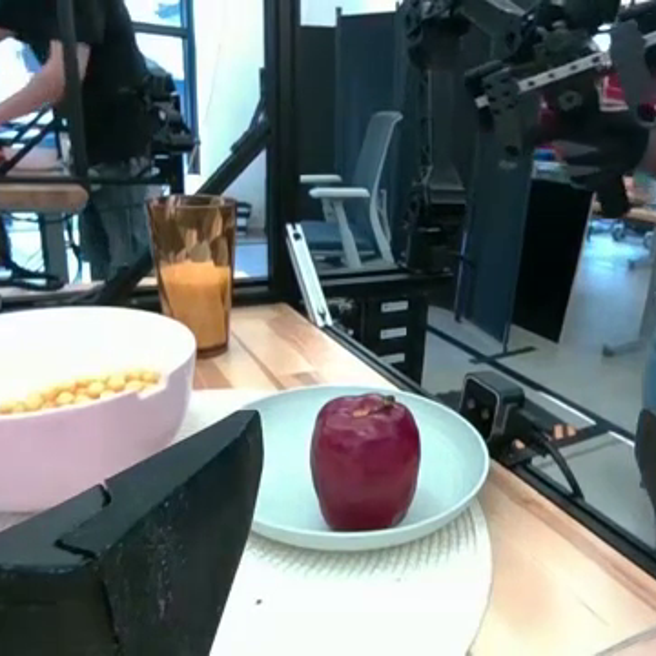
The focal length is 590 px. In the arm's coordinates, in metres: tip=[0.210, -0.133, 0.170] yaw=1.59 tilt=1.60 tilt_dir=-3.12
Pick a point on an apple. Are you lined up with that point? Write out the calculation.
Apple: at (365, 440)
Spot straight below the gripper: below the image
Error right in the image ~ -0.021 m
Error up in the image ~ 0.192 m
Image right, in the arm's axes = (cos(yaw), sin(yaw)) = (cos(1.59), sin(1.59)) = (-0.019, 1.000)
Image up, in the arm's axes = (-sin(yaw), cos(yaw)) = (-1.000, -0.019)
Move = error right * image right + error up * image up = -0.021 * (-0.019, 1.000) + 0.192 * (-1.000, -0.019) = (-0.192, -0.025) m
New position = tip + move = (0.210, -0.133) + (-0.192, -0.025) = (0.018, -0.158) m
Length of the move = sqrt((-0.192)**2 + (-0.025)**2) = 0.194 m
Lined up (within 0.02 m)? 0.194 >= 0.02, so no
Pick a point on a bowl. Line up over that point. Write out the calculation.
Bowl: at (10, 463)
Spot straight below the gripper: below the image
Error right in the image ~ -0.209 m
Error up in the image ~ 0.174 m
Image right, in the arm's axes = (cos(yaw), sin(yaw)) = (cos(1.59), sin(1.59)) = (-0.019, 1.000)
Image up, in the arm's axes = (-sin(yaw), cos(yaw)) = (-1.000, -0.019)
Move = error right * image right + error up * image up = -0.209 * (-0.019, 1.000) + 0.174 * (-1.000, -0.019) = (-0.170, -0.212) m
New position = tip + move = (0.210, -0.133) + (-0.170, -0.212) = (0.040, -0.345) m
Length of the move = sqrt((-0.170)**2 + (-0.212)**2) = 0.272 m
Lined up before moving (within 0.02 m)? 0.272 >= 0.02, so no
